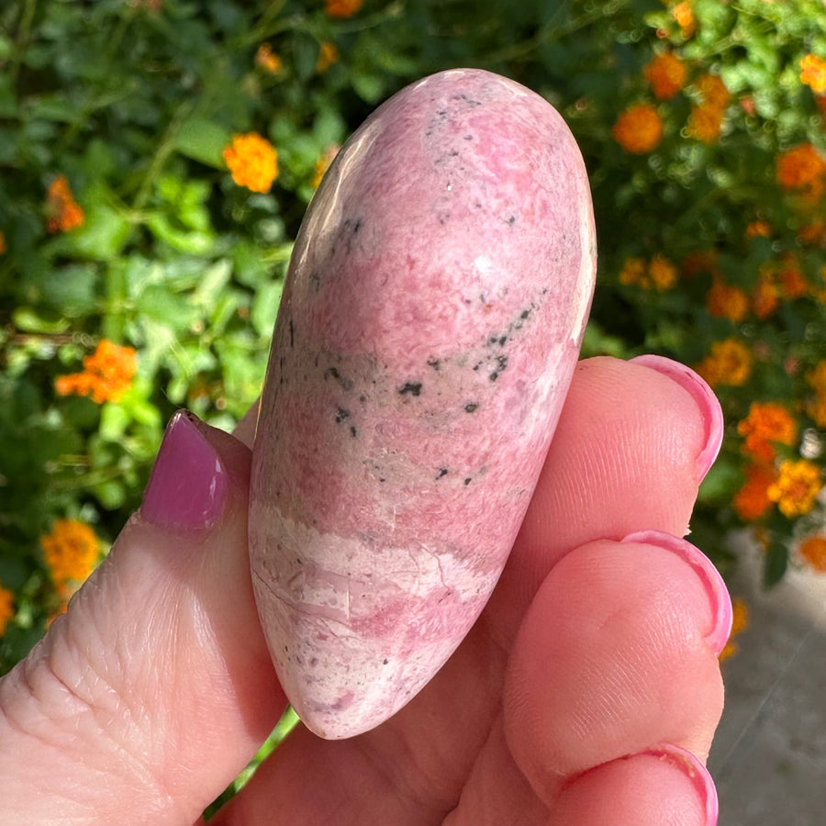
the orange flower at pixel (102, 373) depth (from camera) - 16.6in
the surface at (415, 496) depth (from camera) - 11.9in
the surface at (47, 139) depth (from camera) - 18.1in
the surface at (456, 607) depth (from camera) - 12.5in
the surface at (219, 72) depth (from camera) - 18.0in
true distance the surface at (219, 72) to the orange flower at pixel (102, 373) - 4.5in
